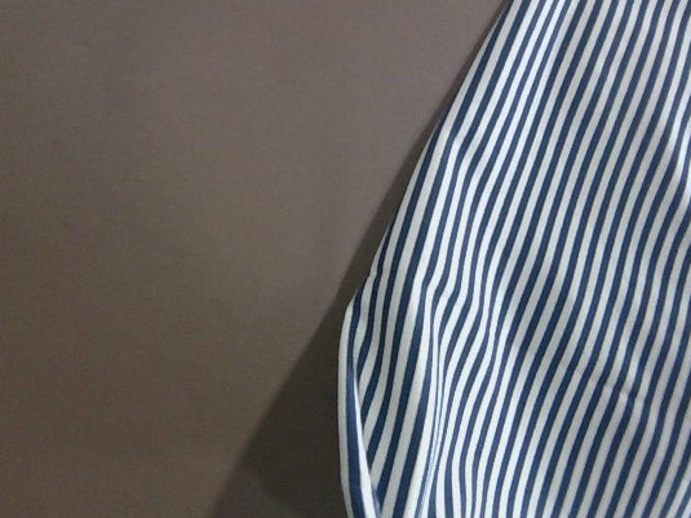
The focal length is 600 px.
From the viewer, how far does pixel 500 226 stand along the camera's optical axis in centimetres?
22.7

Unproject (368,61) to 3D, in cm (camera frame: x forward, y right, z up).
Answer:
(23.1, 0.9, 7.5)

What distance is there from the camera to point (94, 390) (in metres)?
0.200

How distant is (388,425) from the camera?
0.197 meters

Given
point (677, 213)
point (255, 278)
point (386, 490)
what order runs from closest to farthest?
point (386, 490) → point (255, 278) → point (677, 213)

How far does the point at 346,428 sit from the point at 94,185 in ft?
0.395

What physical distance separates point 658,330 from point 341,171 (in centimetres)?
13.3

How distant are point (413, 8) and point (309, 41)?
1.74 inches

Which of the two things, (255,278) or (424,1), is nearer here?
(255,278)

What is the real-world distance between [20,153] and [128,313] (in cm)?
6.7

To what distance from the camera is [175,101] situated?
0.217 meters

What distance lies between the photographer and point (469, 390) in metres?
0.212

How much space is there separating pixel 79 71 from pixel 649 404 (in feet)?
0.784

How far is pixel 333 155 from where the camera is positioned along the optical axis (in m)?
0.224

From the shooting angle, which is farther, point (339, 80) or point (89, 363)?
point (339, 80)

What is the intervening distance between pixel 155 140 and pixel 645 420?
204 millimetres

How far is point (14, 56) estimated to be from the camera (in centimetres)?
21.0

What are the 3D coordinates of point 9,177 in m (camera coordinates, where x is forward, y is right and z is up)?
(0.204, -0.116, 0.028)

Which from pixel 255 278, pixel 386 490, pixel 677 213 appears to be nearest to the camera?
pixel 386 490

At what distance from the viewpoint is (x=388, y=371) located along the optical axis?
0.204 m

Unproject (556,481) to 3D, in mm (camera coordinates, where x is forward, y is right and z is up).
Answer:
(215, 75, -79)

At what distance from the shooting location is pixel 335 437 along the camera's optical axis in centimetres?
21.0

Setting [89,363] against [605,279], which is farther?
[605,279]
